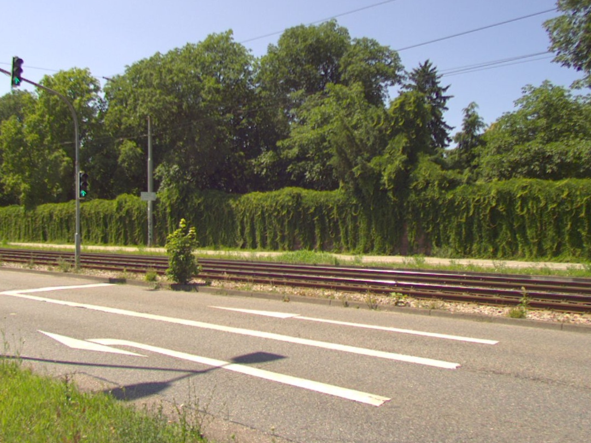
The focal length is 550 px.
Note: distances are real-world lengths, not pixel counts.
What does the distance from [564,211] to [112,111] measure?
36696 mm

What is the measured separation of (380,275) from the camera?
17403 millimetres

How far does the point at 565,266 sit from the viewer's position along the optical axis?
1873 centimetres

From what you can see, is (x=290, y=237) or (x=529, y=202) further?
(x=290, y=237)

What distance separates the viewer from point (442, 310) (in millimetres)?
9596

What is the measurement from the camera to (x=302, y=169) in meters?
29.6

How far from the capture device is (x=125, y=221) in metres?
34.7

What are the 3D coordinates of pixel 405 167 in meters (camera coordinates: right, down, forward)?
(4.62, -2.24, 23.78)

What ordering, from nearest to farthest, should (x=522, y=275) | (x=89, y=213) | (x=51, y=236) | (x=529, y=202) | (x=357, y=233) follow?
(x=522, y=275) < (x=529, y=202) < (x=357, y=233) < (x=89, y=213) < (x=51, y=236)

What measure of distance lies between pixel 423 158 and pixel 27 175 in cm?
3585

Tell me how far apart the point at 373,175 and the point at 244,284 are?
11.1m

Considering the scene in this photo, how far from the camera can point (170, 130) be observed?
32.7 metres

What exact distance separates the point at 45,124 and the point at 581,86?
129 feet

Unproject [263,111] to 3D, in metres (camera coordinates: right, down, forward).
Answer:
(-2.14, -6.98, 35.25)

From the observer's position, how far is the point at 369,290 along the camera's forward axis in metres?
12.5

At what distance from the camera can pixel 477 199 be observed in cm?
2173

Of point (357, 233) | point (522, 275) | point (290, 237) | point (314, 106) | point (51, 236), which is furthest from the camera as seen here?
point (51, 236)

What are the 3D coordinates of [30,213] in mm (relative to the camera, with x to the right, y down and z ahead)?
(-21282, -577, 42120)

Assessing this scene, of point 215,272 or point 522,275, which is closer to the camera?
point 522,275

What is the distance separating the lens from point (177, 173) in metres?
34.5

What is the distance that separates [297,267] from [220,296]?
741cm

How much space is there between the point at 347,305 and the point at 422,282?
5.05 meters

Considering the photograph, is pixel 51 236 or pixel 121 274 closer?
pixel 121 274
